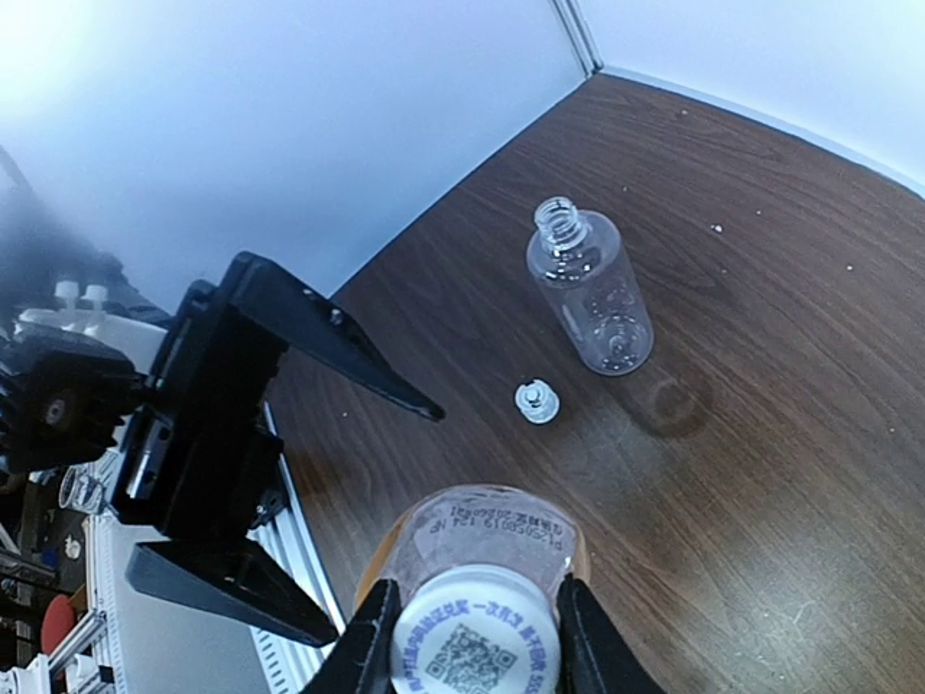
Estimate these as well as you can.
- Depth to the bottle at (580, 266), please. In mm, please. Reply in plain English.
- The bottle at (580, 266) appears at a camera distance of 316 millimetres.
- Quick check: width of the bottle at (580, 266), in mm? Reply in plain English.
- The bottle at (580, 266) is approximately 65 millimetres in width.
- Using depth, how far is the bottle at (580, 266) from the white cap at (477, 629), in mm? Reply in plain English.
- The bottle at (580, 266) and the white cap at (477, 629) are 274 millimetres apart.
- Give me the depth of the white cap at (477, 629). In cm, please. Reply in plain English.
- Measured from the camera, the white cap at (477, 629) is 7.0 centimetres away.
